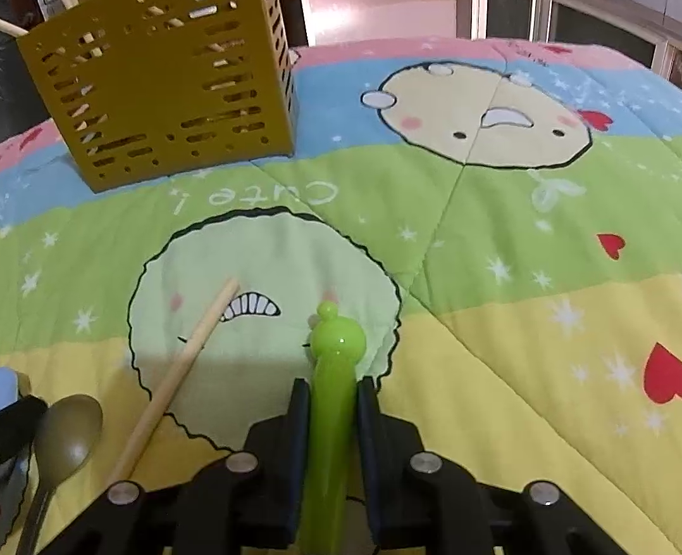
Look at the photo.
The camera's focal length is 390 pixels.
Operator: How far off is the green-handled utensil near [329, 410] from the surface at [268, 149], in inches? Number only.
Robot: 6.7
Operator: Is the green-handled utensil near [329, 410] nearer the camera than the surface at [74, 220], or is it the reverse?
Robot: green-handled utensil near [329, 410]
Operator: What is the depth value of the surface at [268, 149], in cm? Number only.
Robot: 22.4
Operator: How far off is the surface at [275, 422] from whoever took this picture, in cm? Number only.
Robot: 9.4
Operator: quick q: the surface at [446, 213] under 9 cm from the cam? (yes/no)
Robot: no
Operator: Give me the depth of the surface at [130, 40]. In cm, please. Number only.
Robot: 15.9
